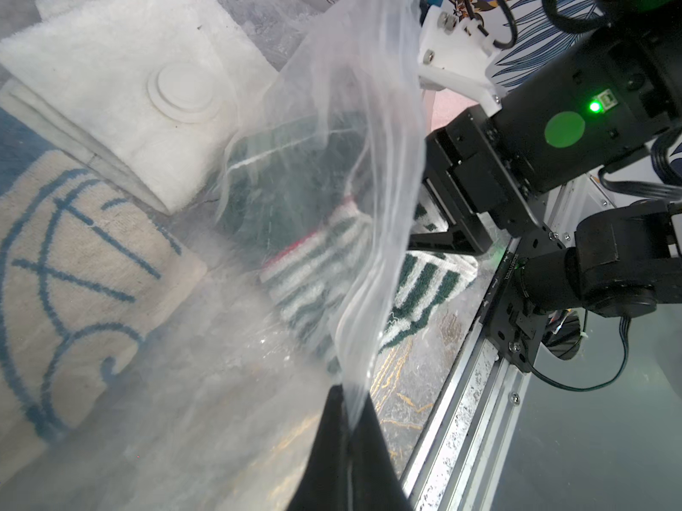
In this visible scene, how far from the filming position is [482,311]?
0.33 metres

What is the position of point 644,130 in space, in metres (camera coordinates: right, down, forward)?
(0.137, -0.053, 0.121)

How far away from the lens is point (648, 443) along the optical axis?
1.200 feet

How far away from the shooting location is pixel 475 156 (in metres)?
0.16

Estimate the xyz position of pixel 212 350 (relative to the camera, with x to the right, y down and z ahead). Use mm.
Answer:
(-96, 67, 223)

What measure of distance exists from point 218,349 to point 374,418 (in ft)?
0.59

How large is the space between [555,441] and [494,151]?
0.33 m

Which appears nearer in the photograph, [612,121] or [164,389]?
[612,121]

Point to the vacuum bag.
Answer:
(348, 133)

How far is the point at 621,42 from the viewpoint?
0.12m

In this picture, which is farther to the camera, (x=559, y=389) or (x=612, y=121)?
(x=559, y=389)

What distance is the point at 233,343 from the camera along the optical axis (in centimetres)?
23.0

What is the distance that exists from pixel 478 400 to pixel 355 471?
0.29m

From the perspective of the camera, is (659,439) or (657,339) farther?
(657,339)

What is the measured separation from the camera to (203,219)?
24.3 centimetres

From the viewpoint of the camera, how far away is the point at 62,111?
218mm

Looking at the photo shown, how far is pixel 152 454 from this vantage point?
0.644ft

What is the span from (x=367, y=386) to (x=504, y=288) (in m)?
0.32
